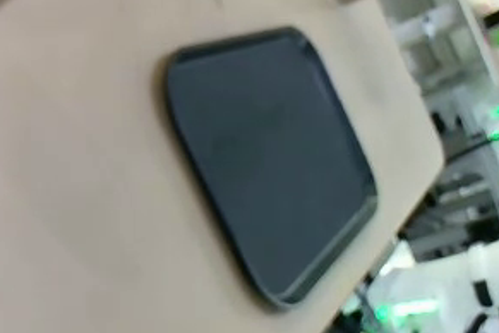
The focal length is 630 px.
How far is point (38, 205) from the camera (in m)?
0.39
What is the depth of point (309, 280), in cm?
63.0
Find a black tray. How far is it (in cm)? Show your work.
Position in the image: (261, 122)
Opposite edges: (223, 42), (328, 267)
Apparent size = √((328 − 223)² + (267 − 42)²) = 248 px
Physical size ≈ 26.3 cm
Distance from the camera = focal length × physical size ÷ apparent size = 630 × 26.3 ÷ 248 = 66.8 cm
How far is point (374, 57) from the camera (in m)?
1.02
